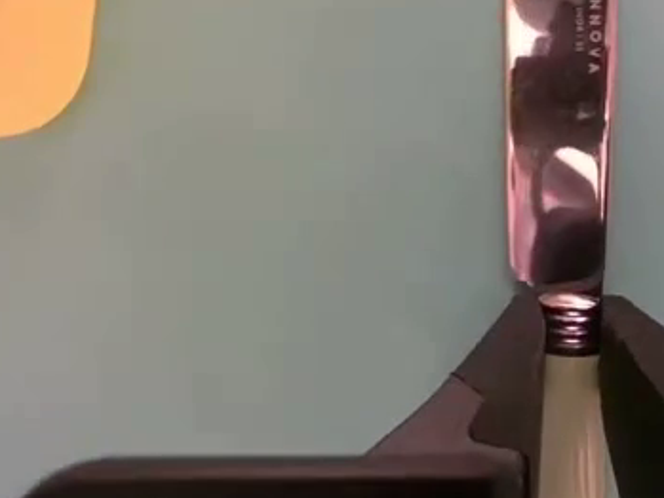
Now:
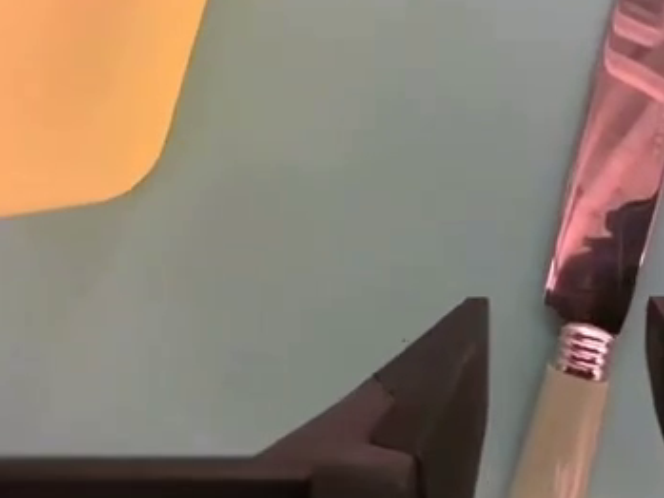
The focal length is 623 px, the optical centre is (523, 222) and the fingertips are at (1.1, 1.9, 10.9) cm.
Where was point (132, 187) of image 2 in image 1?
[52, 118]
